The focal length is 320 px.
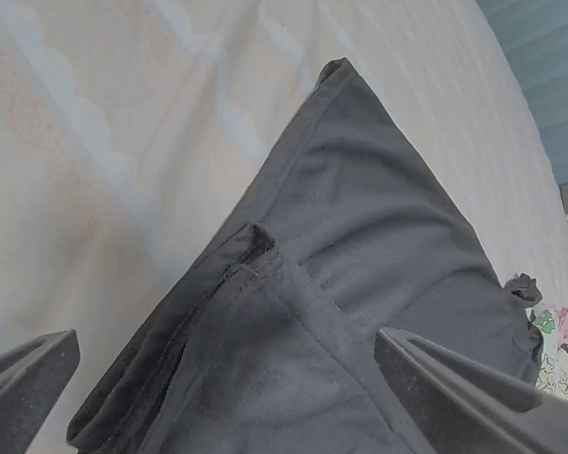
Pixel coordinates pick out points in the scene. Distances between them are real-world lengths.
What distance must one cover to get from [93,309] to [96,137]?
0.072 meters

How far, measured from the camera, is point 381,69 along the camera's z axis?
0.284 meters

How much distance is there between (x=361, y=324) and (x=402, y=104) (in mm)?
214

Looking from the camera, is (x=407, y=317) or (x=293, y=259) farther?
(x=407, y=317)

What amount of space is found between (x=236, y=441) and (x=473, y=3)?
3.887 ft

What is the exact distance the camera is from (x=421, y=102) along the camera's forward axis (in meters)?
0.330

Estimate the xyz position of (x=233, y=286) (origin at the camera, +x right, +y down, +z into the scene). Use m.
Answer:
(-0.022, 0.027, 0.145)

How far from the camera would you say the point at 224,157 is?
16.1 cm

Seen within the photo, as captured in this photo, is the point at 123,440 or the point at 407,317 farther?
the point at 407,317

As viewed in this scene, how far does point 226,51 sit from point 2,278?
161mm

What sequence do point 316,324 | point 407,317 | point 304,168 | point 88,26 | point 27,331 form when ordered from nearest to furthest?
point 27,331 < point 88,26 < point 316,324 < point 304,168 < point 407,317

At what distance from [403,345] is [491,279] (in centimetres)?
36.7

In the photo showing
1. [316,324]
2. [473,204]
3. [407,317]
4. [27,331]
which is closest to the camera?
[27,331]

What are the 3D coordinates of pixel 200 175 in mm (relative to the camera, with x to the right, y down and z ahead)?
(-40, -25, 151)

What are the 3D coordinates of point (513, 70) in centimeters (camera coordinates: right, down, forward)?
(107.0, -65.5, 123.1)

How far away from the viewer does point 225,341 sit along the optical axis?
0.461 feet

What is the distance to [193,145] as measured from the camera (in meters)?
0.150

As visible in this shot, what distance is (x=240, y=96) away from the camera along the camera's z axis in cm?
17.3

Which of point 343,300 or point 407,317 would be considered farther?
point 407,317

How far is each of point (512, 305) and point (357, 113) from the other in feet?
1.301

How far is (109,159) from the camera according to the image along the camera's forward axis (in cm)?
12.1

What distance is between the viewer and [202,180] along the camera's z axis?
0.151 metres

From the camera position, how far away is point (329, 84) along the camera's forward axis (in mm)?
209
